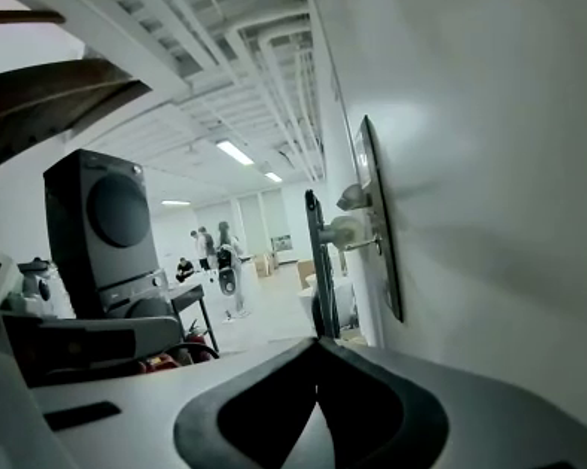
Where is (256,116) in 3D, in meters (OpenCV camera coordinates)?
(-0.518, -1.582, 2.834)

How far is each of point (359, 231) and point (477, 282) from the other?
2.019ft

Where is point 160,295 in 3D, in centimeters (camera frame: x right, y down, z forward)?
(-98.5, 44.9, 154.0)

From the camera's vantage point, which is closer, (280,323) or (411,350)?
(411,350)

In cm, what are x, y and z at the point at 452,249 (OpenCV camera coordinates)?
(12.4, 1.3, 15.2)

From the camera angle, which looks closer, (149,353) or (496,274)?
(496,274)

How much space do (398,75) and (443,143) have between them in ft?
0.302

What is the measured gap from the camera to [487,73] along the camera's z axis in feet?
0.237

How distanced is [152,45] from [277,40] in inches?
35.79

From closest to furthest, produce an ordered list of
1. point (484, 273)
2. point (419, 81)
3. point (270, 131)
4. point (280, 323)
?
1. point (484, 273)
2. point (419, 81)
3. point (280, 323)
4. point (270, 131)

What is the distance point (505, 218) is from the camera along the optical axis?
89 millimetres

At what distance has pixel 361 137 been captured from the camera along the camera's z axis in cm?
33.2

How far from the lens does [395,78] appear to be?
0.176 metres

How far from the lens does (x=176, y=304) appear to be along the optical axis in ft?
5.866

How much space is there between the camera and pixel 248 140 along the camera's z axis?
351.5 cm

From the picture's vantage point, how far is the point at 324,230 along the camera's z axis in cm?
76.1

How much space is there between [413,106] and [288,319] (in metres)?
3.043

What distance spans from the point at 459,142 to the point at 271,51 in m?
1.744

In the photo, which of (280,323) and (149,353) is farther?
(280,323)

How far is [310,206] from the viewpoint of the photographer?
70.6cm

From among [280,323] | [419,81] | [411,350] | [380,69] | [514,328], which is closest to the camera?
[514,328]

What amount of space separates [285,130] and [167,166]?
222.6cm

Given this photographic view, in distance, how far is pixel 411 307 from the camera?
10.89 inches
